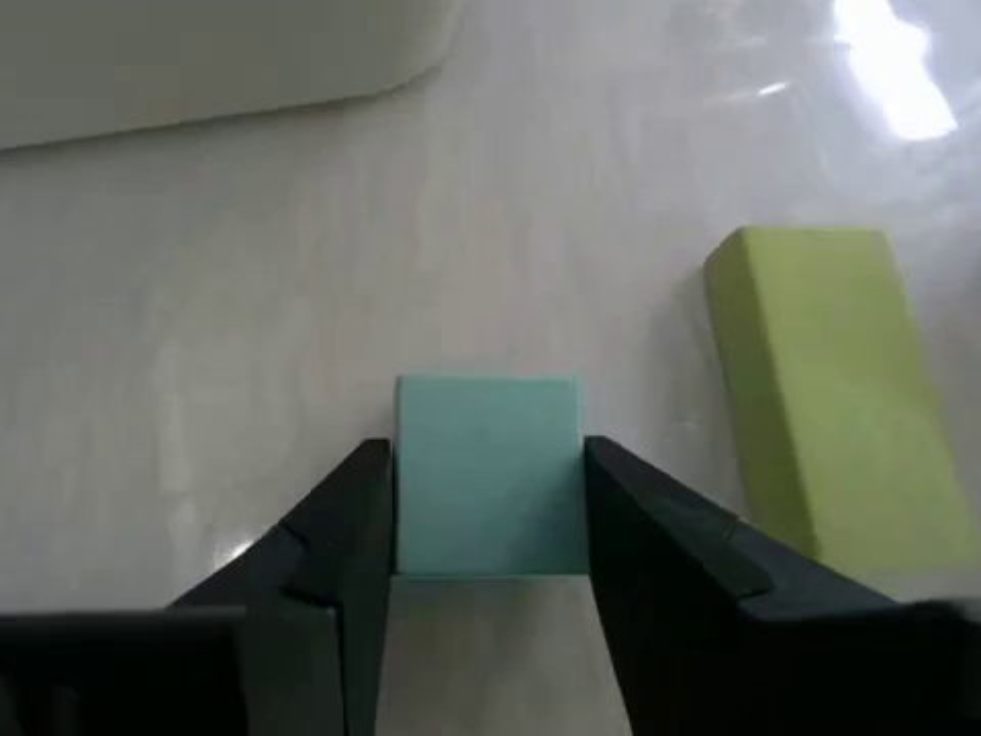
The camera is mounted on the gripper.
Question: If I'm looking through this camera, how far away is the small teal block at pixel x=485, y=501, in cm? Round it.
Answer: 9 cm

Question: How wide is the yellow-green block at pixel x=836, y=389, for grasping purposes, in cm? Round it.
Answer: 3 cm

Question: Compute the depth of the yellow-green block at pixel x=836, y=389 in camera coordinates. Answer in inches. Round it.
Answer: 4 in

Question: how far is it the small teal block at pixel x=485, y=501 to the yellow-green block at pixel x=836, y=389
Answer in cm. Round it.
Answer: 7 cm

